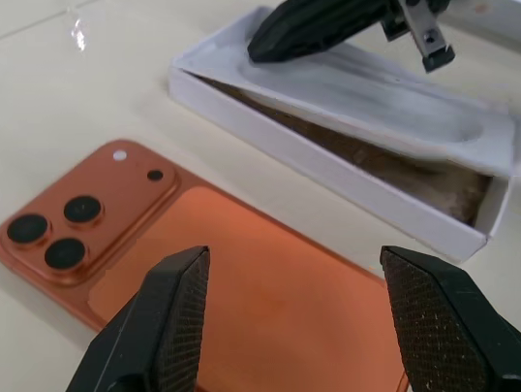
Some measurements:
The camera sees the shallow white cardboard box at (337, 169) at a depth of 0.187 m.
